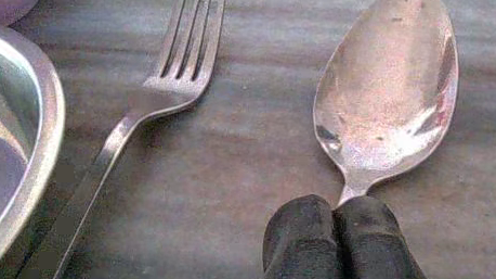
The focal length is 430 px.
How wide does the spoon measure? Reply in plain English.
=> I'd say 0.049 m.
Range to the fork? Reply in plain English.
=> Around 0.132 m.
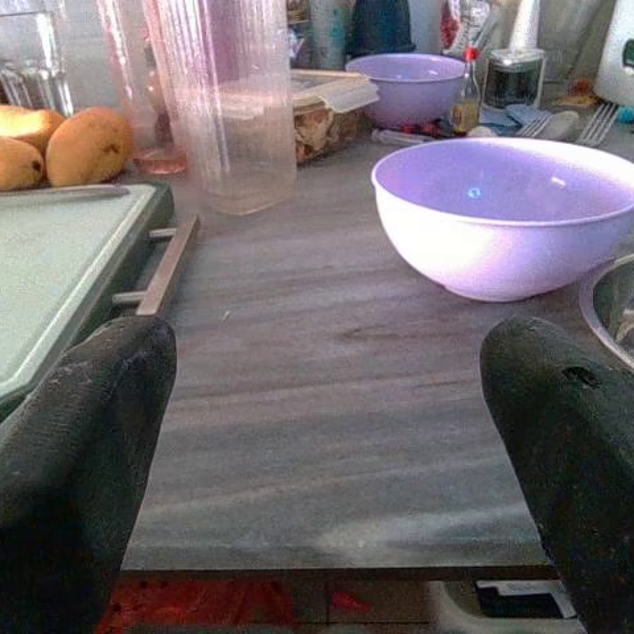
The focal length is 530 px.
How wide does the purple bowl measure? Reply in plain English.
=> I'd say 0.114 m.
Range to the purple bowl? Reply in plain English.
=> Around 0.320 m.
